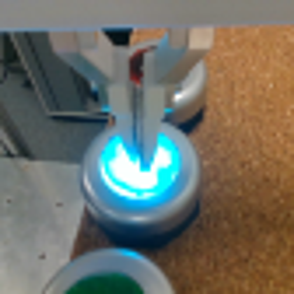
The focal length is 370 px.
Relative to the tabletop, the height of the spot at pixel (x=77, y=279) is 0.04 metres.
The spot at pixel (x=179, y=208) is 0.03 metres above the tabletop.
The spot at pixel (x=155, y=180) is 0.04 metres above the tabletop.
